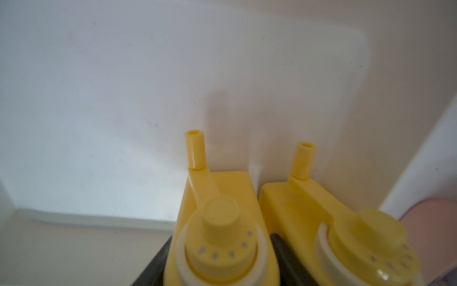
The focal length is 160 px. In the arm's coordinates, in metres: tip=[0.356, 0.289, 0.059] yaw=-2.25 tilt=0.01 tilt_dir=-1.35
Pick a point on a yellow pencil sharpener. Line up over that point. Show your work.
Yellow pencil sharpener: at (322, 227)
Spot straight below the gripper: (225, 190)
Gap right in the image ≈ 0.044 m
Gap up in the image ≈ 0.025 m, after correcting for the viewing angle (in raw pixels, the point is below the landing spot)
Image right, in the arm's axes = (cos(yaw), sin(yaw)) = (cos(-2.25), sin(-2.25)) = (-0.628, -0.778)
Image up, in the arm's axes = (-sin(yaw), cos(yaw)) = (0.778, -0.628)
Move = gap right × image right + gap up × image up = 0.044 × (-0.628, -0.778) + 0.025 × (0.778, -0.628) = (-0.008, -0.050) m
Goal = tip + move = (0.356, 0.289) + (-0.008, -0.050) = (0.348, 0.239) m
Length of the move = √((-0.008)² + (-0.050)²) = 0.051 m
Lined up to begin with (within 0.02 m)? 0.051 ≥ 0.02, so no
